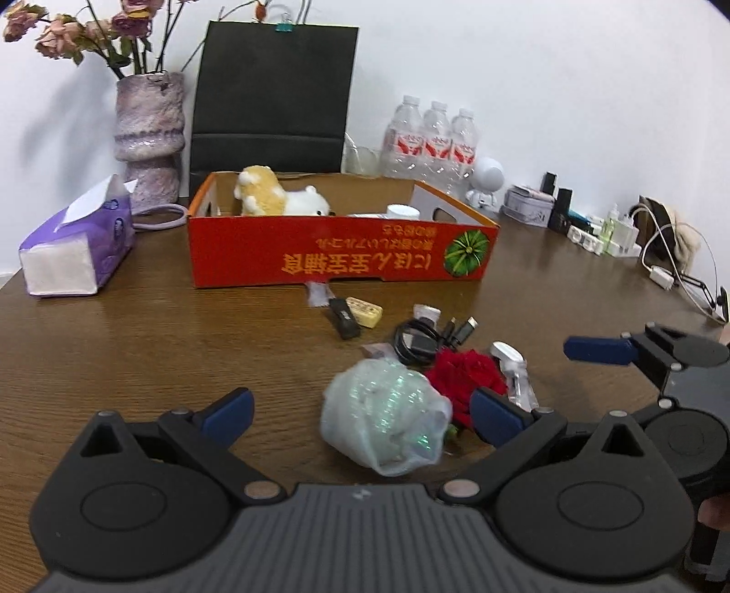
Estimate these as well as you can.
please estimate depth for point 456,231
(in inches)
14
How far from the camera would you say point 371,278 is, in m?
0.36
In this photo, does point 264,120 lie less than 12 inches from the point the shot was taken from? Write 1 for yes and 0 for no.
0
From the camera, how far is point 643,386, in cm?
25
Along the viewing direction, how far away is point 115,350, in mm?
213
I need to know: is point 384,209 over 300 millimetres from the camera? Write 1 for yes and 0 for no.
1
